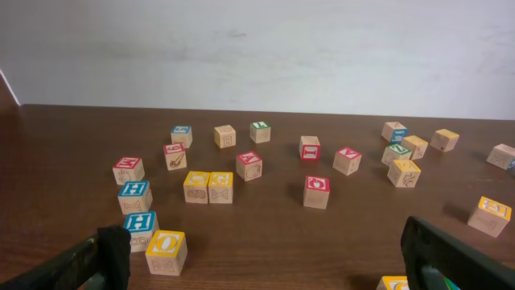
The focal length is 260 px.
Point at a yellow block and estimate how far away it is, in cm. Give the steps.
Location: (197, 178)
Endpoints: (186, 177), (209, 179)
Size in the image = sqrt((209 - 186)^2 + (179 - 177)^2) = 23 px
True size: about 3.0 cm
Depth = focal length * true size / size in the image = 260 * 3.0 / 23 = 33.9 cm
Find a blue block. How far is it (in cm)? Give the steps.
Location: (138, 221)
Endpoints: (124, 224), (154, 220)
Size in the image = sqrt((154 - 124)^2 + (224 - 220)^2) = 30 px
True size: about 3.0 cm
Depth = focal length * true size / size in the image = 260 * 3.0 / 30 = 26.0 cm
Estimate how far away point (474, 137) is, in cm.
55.4
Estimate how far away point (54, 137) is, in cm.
49.0
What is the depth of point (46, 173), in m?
0.394
